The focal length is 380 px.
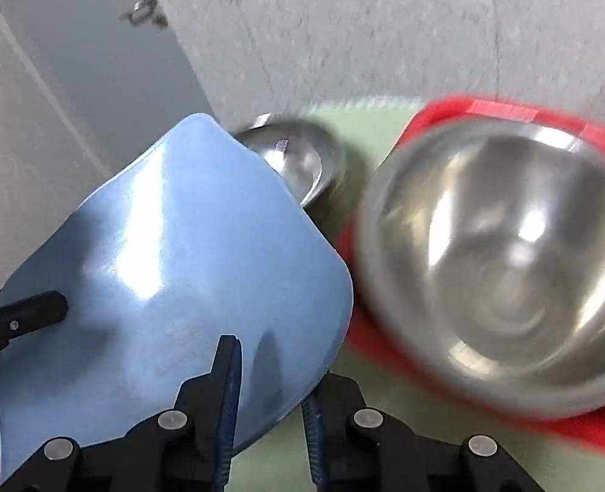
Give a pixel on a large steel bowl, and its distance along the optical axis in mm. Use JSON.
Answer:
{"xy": [517, 269], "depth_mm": 237}

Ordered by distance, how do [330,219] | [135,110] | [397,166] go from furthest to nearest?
[135,110] > [330,219] > [397,166]

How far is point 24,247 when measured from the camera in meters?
1.32

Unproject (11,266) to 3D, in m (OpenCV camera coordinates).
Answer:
(-1.239, 0.086, 1.270)

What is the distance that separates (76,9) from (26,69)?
1.500 ft

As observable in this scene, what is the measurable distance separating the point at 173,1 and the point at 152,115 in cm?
53.2

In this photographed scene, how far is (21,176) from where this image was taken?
49.13 inches

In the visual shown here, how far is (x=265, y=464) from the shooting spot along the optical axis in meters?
0.23

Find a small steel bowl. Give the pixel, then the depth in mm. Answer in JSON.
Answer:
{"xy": [297, 160], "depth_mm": 327}

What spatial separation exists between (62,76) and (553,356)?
171.2 cm

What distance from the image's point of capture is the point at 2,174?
116.7 centimetres

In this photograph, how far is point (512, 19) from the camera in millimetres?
588

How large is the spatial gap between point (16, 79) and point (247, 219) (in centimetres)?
163.4

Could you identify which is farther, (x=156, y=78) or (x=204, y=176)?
(x=156, y=78)

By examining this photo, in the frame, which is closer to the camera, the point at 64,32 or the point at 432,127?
the point at 432,127

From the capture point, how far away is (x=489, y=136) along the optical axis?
0.23 meters

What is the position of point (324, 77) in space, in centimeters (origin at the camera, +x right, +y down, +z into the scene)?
(6.2, -42.7, 89.8)

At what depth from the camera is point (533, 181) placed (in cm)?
23.4

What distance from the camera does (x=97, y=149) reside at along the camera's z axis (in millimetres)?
1552
